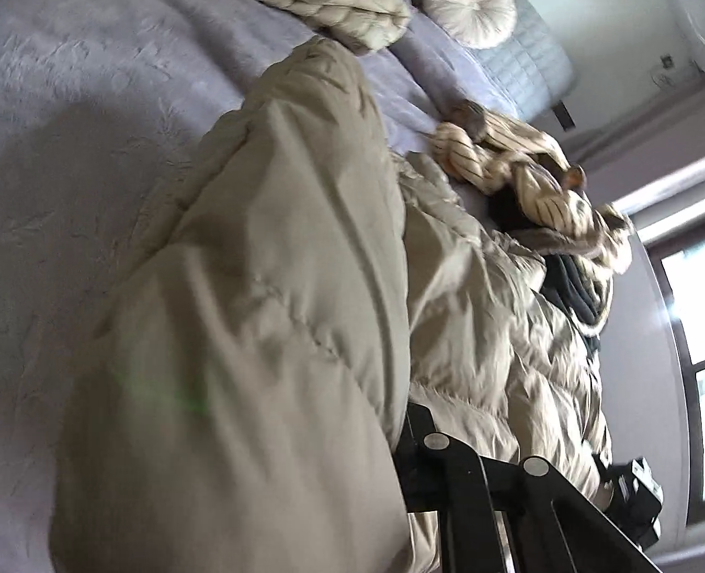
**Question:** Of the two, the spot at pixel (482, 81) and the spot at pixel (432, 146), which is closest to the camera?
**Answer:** The spot at pixel (432, 146)

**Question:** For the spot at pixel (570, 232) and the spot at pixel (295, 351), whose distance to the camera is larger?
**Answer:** The spot at pixel (570, 232)

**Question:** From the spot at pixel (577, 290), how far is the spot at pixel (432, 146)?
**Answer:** Approximately 37.0 cm

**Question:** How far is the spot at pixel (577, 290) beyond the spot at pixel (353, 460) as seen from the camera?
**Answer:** Approximately 43.1 cm

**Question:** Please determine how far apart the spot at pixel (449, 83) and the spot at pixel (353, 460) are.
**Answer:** Approximately 72.6 cm

